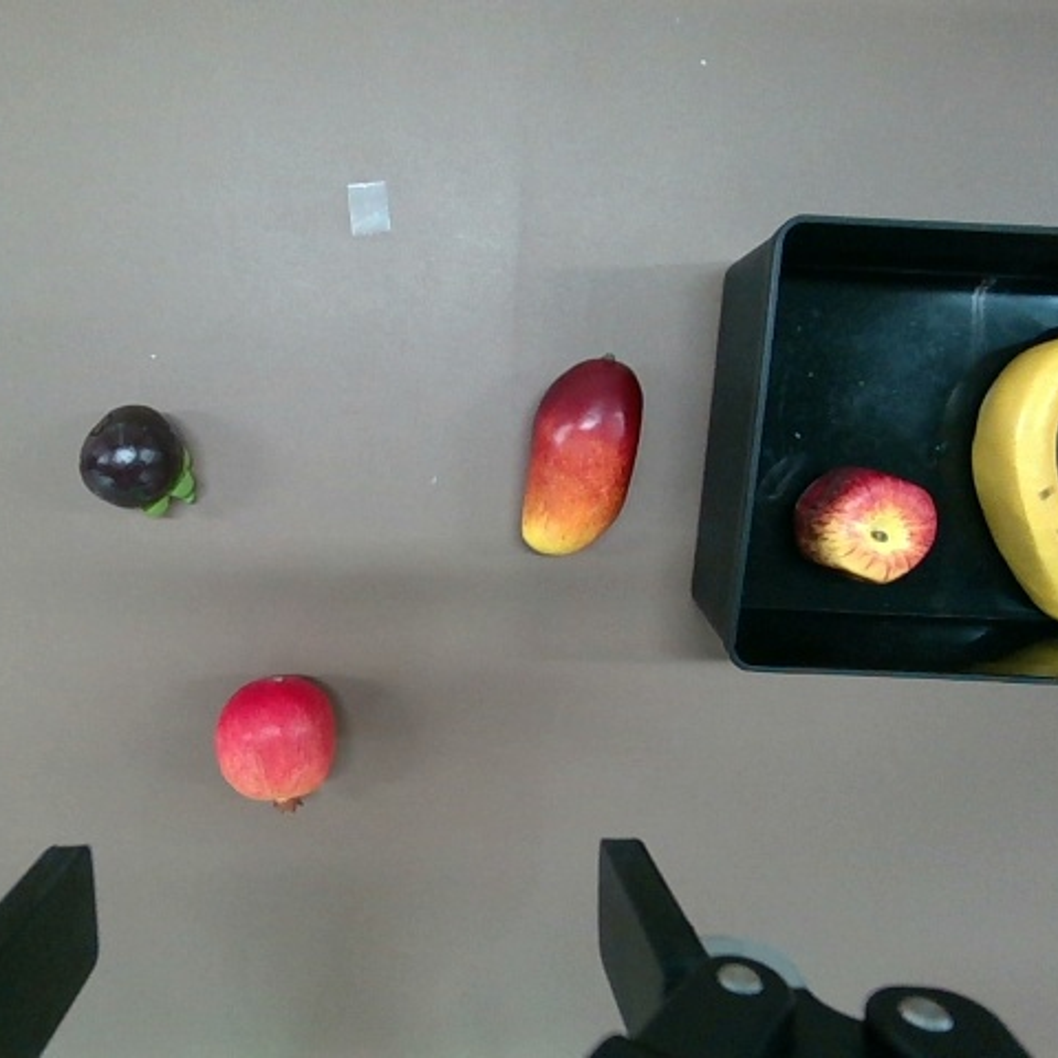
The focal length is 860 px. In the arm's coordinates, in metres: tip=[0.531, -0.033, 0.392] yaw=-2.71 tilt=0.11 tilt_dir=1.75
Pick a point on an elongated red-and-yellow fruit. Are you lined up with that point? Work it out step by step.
Elongated red-and-yellow fruit: at (587, 424)
Where the gripper would land: (407, 513)
Error right in the image ~ 0.106 m
Error up in the image ~ 0.059 m
Image right, in the arm's axes = (cos(yaw), sin(yaw)) = (cos(-2.71), sin(-2.71)) = (-0.908, -0.418)
Image up, in the arm's axes = (-sin(yaw), cos(yaw)) = (0.418, -0.908)
Move = error right * image right + error up * image up = 0.106 * (-0.908, -0.418) + 0.059 * (0.418, -0.908) = (-0.072, -0.098) m
New position = tip + move = (0.531, -0.033) + (-0.072, -0.098) = (0.459, -0.131) m
Length of the move = sqrt((-0.072)**2 + (-0.098)**2) = 0.122 m
Lined up (within 0.02 m)? 0.122 >= 0.02, so no
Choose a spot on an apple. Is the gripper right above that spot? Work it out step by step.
Apple: at (867, 523)
Where the gripper would land: (407, 513)
Error right in the image ~ 0.268 m
Error up in the image ~ 0.000 m
Image right, in the arm's axes = (cos(yaw), sin(yaw)) = (cos(-2.71), sin(-2.71)) = (-0.908, -0.418)
Image up, in the arm's axes = (-sin(yaw), cos(yaw)) = (0.418, -0.908)
Move = error right * image right + error up * image up = 0.268 * (-0.908, -0.418) + 0.000 * (0.418, -0.908) = (-0.243, -0.112) m
New position = tip + move = (0.531, -0.033) + (-0.243, -0.112) = (0.288, -0.145) m
Length of the move = sqrt((-0.243)**2 + (-0.112)**2) = 0.268 m
Lined up (within 0.02 m)? 0.268 >= 0.02, so no
